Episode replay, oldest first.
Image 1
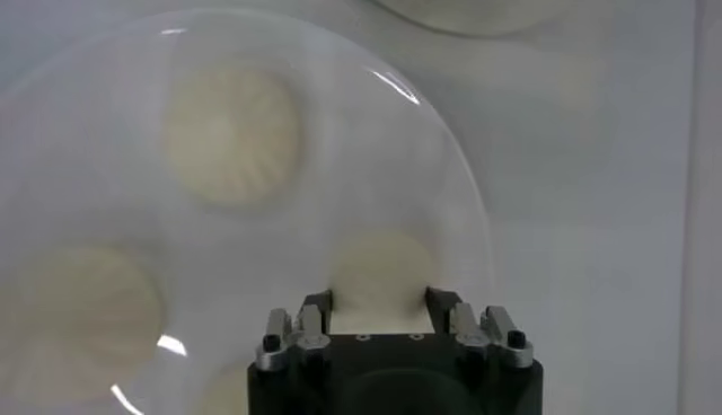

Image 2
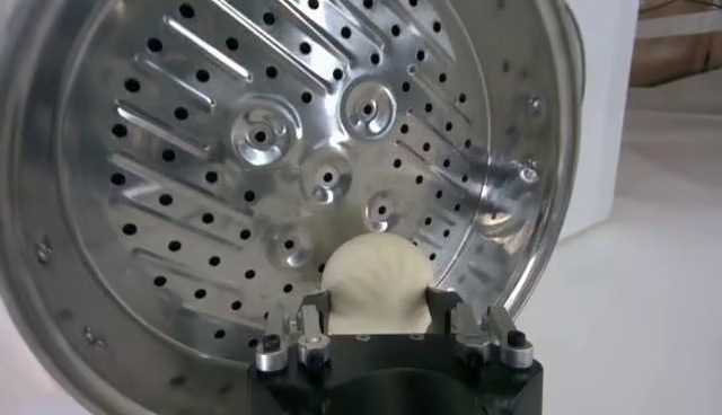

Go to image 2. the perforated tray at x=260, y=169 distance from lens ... 224 millimetres
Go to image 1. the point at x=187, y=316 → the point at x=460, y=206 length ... 188 millimetres
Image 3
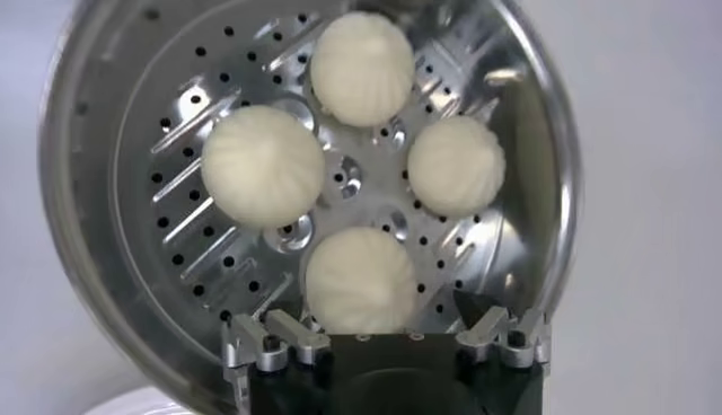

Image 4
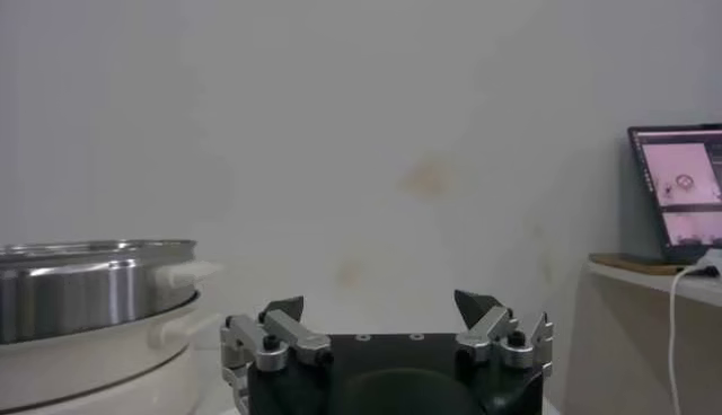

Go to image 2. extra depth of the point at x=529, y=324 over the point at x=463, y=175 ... 198 millimetres
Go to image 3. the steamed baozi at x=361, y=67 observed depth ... 228 millimetres
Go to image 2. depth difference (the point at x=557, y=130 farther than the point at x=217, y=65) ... 52 millimetres
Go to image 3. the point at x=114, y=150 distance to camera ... 215 millimetres
